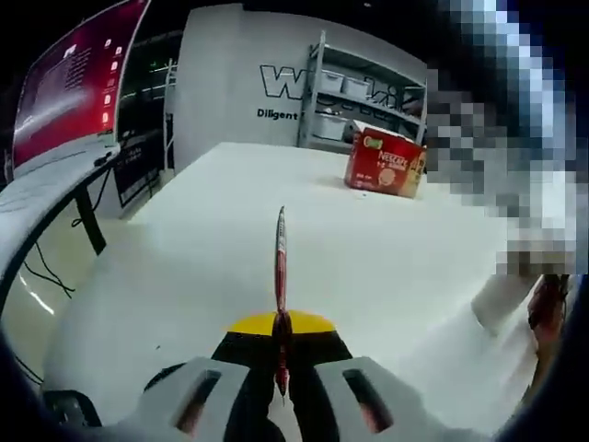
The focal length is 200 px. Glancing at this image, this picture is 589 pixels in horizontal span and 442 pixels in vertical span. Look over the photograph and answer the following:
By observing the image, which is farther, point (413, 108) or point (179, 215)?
point (413, 108)

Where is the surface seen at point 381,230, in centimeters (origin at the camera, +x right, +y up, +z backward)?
(17.0, -1.4, -32.9)

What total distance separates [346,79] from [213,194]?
214.2cm

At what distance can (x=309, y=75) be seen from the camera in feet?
6.535

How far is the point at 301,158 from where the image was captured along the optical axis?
0.737 metres

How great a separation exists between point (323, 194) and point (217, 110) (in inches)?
88.75

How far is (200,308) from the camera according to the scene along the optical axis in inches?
6.32

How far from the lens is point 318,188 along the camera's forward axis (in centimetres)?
46.8

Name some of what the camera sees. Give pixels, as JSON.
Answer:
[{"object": "coffee pouch", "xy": [281, 267]}]

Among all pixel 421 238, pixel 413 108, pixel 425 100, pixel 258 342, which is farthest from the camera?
pixel 413 108

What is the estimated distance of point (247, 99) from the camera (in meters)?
2.126

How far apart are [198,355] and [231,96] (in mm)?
2708

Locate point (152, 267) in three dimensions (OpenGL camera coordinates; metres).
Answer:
(-0.167, -0.054, -0.189)

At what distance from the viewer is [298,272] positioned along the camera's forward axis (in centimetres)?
22.4

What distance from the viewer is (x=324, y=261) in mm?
245

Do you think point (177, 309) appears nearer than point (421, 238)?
Yes

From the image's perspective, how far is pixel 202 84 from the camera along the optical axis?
174.1 cm

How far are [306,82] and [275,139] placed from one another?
921 millimetres
